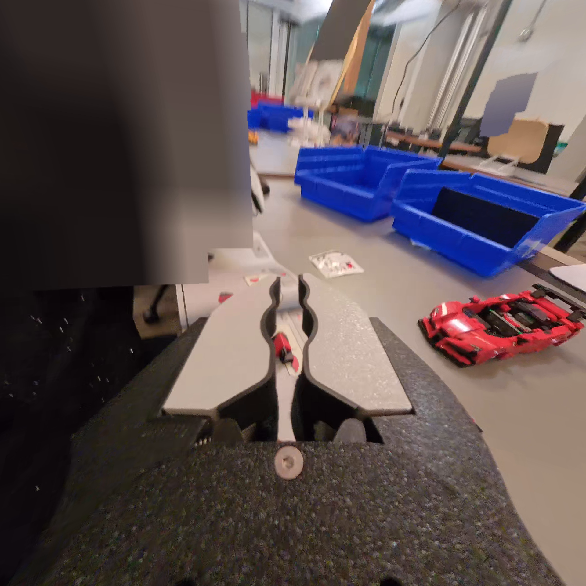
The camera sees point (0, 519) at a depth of 13.6 cm.
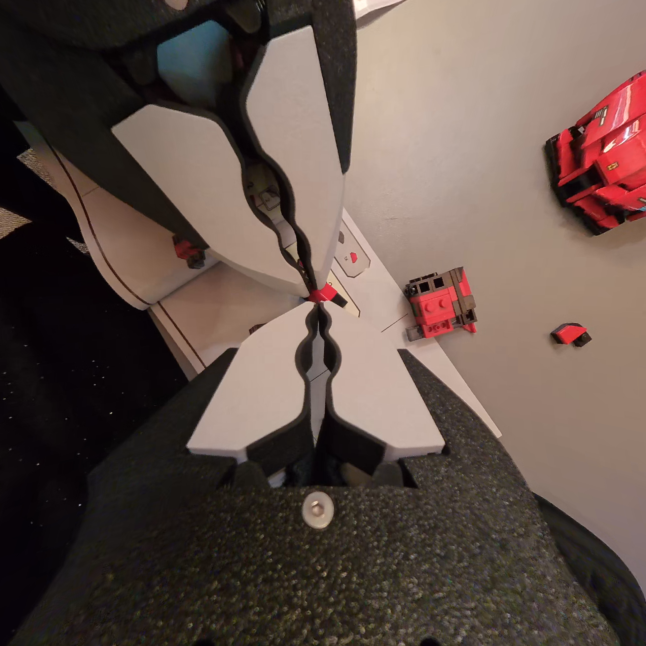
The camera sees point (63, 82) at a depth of 6.4 cm.
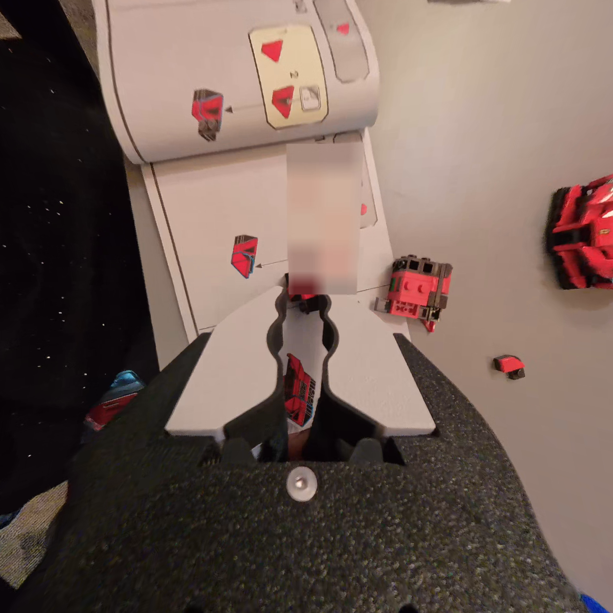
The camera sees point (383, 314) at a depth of 15.4 cm.
